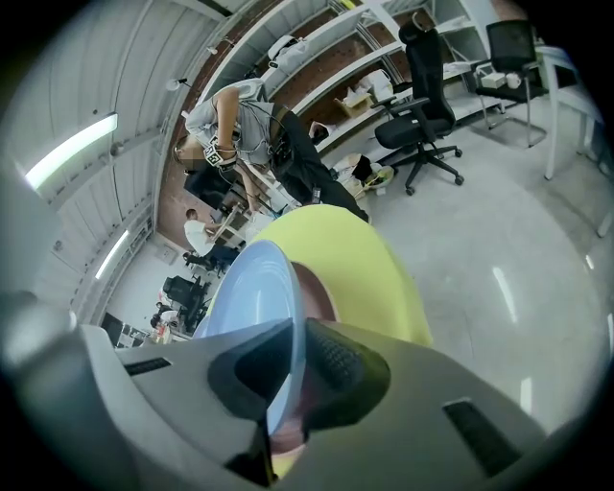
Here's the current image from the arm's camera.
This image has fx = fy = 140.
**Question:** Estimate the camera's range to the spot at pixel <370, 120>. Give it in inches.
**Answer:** 52.8 in

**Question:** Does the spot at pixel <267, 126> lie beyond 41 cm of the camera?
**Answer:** yes

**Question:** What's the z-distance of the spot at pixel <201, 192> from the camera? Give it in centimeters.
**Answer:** 196.1 cm

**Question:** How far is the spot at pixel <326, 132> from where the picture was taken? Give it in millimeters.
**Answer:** 1197 mm

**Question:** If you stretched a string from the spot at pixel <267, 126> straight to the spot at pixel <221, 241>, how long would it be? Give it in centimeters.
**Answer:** 340.9 cm

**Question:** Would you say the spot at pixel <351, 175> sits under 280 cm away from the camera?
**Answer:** yes

